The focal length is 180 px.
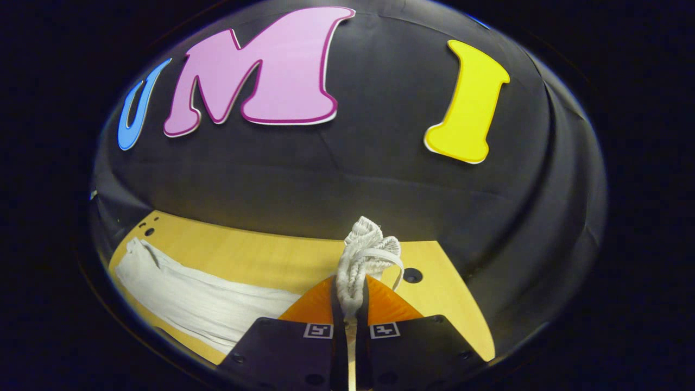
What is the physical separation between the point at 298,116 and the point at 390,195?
0.850 ft

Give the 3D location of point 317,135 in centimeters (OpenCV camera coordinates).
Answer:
(-5.4, -12.7, 28.2)

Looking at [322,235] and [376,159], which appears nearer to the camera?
[376,159]

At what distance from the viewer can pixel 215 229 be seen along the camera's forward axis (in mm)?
405

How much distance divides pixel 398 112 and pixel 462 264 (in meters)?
0.64

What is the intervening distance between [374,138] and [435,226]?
0.34 m

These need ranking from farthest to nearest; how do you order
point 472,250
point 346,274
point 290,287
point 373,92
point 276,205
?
point 472,250
point 276,205
point 290,287
point 373,92
point 346,274

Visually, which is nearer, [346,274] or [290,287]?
[346,274]

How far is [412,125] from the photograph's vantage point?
0.878ft

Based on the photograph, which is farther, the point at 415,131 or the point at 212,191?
the point at 212,191

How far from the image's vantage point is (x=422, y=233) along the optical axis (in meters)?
0.47

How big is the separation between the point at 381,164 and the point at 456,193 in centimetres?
22.0

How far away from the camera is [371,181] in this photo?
1.148ft

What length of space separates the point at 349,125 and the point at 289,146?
118 millimetres

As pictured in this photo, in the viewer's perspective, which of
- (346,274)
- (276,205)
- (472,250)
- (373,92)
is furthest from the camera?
(472,250)

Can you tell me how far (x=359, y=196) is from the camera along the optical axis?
37.5 cm

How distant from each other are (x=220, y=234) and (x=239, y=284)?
0.23m

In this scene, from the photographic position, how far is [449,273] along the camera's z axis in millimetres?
375

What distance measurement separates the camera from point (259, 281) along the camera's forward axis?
0.937 ft

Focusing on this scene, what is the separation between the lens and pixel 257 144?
287 mm

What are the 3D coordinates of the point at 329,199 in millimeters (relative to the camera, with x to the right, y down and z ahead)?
(-41, -2, 379)

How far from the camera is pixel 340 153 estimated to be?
308 mm

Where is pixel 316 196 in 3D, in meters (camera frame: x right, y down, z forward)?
(-0.070, -0.009, 0.373)
